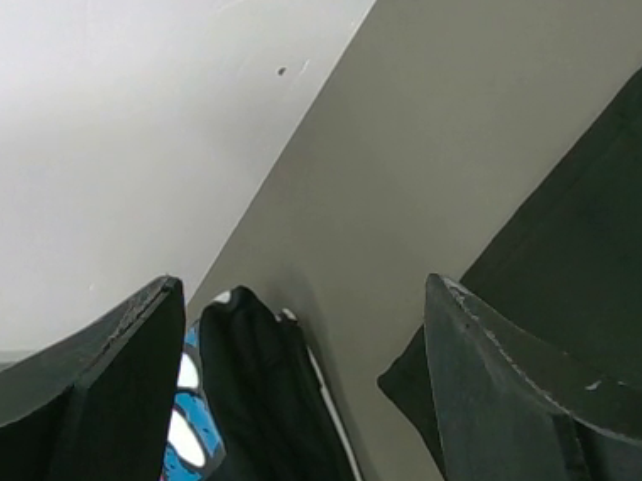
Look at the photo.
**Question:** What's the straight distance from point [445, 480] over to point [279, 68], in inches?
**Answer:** Approximately 10.8 in.

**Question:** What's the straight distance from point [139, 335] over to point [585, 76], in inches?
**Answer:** Approximately 10.5 in.

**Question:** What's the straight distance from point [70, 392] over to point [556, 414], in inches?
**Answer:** Approximately 2.3 in.

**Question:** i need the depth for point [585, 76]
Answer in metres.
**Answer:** Approximately 0.308 m.

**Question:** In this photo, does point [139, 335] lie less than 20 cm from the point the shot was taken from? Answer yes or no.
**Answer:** Yes.

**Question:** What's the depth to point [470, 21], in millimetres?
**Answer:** Approximately 363 mm.

